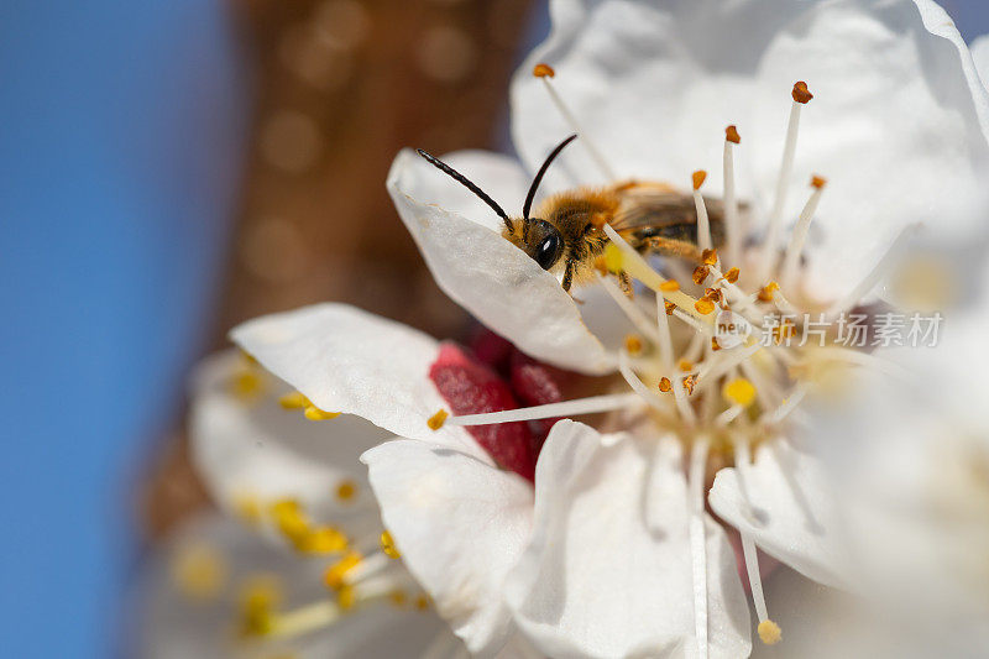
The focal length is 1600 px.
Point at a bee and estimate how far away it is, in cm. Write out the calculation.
Pixel: (586, 218)
Endpoints: (418, 151), (722, 230)
Size in the image = sqrt((722 - 418)^2 + (230 - 151)^2) = 314 px
Real size: about 1.2 cm
Depth = focal length * real size / size in the image = 1600 * 1.2 / 314 = 6.1 cm
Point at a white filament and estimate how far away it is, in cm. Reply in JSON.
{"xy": [697, 538], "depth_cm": 5.6}
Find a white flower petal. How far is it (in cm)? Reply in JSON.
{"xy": [356, 367], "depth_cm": 5.8}
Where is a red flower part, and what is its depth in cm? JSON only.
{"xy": [482, 398], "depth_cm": 5.9}
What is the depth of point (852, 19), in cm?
6.0
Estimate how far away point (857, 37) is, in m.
0.060
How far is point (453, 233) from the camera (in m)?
0.056
